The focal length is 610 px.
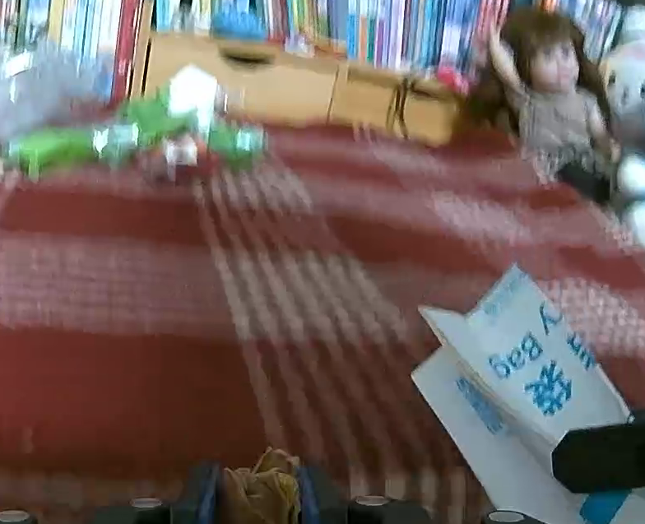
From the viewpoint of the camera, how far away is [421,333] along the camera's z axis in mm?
297

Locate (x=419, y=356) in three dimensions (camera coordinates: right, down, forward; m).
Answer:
(0.045, 0.043, 0.277)

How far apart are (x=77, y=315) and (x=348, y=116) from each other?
58.9cm

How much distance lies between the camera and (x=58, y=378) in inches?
8.00

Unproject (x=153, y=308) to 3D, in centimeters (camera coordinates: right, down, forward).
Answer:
(-7.4, 2.0, 26.2)

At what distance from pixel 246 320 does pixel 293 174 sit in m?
0.24

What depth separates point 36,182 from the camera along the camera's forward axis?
362 mm

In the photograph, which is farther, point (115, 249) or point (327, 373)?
point (115, 249)

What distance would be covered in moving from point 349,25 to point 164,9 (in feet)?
0.76

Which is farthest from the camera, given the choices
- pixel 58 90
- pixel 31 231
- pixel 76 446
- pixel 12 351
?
pixel 58 90

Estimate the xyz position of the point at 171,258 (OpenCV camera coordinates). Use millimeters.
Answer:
(-77, -2, 309)

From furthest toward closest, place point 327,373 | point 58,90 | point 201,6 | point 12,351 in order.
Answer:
1. point 201,6
2. point 58,90
3. point 327,373
4. point 12,351

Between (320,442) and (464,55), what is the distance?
0.75m

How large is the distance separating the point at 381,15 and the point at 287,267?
0.54 m

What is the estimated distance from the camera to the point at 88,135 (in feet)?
1.30

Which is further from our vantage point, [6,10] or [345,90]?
[345,90]

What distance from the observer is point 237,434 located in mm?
202

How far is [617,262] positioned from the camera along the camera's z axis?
50.0 cm

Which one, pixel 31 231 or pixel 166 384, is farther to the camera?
pixel 31 231

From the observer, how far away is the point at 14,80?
37.2 centimetres

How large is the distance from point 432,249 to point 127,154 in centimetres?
21.9

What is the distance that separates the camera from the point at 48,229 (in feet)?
1.00

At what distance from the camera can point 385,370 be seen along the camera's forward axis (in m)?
0.26
